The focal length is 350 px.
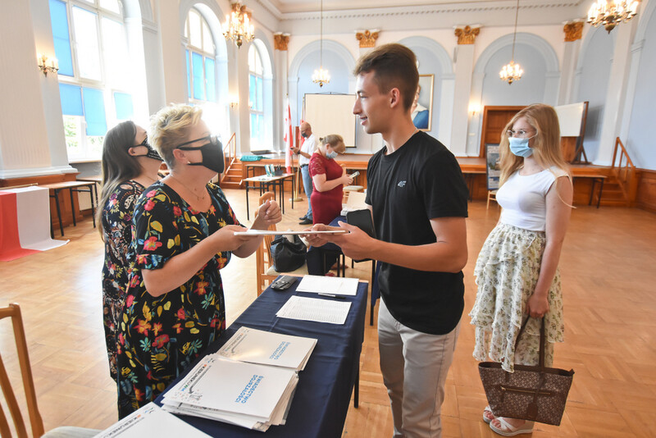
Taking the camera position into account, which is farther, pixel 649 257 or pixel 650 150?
pixel 650 150

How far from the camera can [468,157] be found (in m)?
11.9

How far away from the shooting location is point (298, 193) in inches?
389

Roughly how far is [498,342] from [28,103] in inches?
276

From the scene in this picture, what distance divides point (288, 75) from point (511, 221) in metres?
12.9

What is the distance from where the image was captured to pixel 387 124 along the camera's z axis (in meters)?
1.19

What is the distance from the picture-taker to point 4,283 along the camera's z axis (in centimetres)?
362

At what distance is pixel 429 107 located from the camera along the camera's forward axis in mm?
12172

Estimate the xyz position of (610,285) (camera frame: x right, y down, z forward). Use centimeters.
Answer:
(311, 73, 382)

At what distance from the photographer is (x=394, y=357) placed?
1446 millimetres

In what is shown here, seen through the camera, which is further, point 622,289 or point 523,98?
point 523,98

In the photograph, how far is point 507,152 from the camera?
179 centimetres

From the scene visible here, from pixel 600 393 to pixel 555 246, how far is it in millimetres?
1323

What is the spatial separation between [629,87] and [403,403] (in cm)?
1107

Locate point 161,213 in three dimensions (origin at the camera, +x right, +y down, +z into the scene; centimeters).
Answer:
(-52, -2, 109)

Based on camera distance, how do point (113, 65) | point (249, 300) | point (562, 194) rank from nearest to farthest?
1. point (562, 194)
2. point (249, 300)
3. point (113, 65)

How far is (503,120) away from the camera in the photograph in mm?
11695

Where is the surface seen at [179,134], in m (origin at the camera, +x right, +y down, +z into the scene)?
(-0.52, -0.30, 1.22)

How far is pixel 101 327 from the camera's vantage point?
2.80 m

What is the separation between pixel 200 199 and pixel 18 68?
610 centimetres

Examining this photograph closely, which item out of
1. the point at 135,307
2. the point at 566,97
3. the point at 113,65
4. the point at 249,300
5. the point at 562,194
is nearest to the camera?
the point at 135,307

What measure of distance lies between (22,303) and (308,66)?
1190cm
